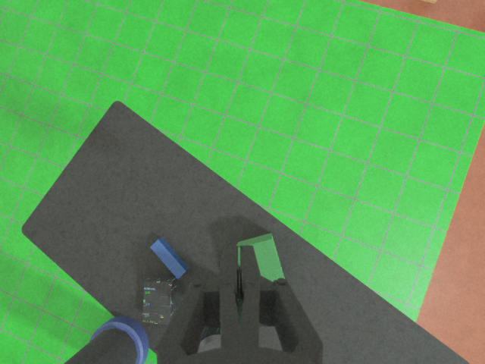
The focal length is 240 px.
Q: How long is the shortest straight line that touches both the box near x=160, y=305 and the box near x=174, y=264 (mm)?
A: roughly 7mm
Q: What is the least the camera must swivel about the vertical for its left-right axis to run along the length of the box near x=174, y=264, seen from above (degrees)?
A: roughly 46 deg
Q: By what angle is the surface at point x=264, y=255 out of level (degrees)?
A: roughly 0 deg
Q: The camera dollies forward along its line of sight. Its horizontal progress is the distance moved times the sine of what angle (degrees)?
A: roughly 7 deg
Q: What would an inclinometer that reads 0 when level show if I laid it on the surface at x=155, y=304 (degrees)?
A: roughly 0 deg
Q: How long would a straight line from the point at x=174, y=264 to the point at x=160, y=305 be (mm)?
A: roughly 63mm
